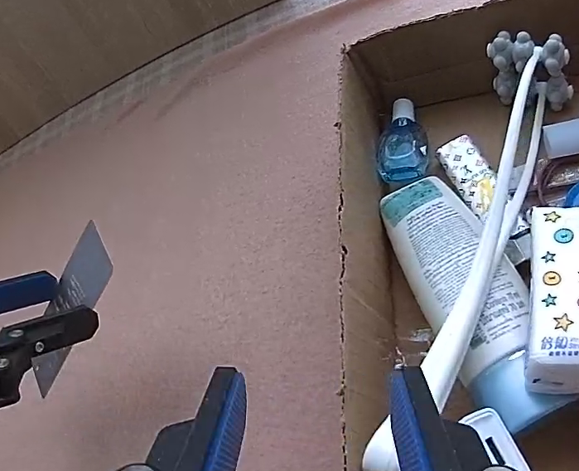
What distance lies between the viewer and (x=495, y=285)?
20.9cm

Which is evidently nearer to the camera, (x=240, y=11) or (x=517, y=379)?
(x=517, y=379)

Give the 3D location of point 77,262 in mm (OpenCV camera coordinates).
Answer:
(-126, 15, 285)

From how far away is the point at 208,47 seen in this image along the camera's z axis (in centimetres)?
47.5

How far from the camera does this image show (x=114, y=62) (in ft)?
1.68

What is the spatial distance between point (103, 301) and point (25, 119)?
0.33 m

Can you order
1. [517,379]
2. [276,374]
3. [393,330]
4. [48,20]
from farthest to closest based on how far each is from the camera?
[48,20]
[276,374]
[393,330]
[517,379]

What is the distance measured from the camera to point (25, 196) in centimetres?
50.8

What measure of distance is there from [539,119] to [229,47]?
303 mm

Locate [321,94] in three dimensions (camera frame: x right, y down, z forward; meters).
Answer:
(0.023, -0.103, 0.365)

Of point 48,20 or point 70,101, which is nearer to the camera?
point 48,20

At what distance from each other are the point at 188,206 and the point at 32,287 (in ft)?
0.43

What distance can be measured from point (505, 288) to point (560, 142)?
94 mm

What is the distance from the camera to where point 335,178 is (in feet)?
1.06

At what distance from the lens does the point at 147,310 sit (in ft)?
1.13

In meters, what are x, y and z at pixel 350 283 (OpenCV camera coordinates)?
(0.026, 0.020, 0.218)

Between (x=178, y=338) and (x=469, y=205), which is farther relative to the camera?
(x=178, y=338)

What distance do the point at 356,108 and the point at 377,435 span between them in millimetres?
174

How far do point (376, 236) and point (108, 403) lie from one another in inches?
8.37

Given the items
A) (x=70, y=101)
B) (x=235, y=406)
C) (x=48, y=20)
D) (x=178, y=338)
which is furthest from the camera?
(x=70, y=101)

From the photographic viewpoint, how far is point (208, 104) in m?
0.42

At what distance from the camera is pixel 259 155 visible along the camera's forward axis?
363mm

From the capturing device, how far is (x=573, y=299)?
165 millimetres
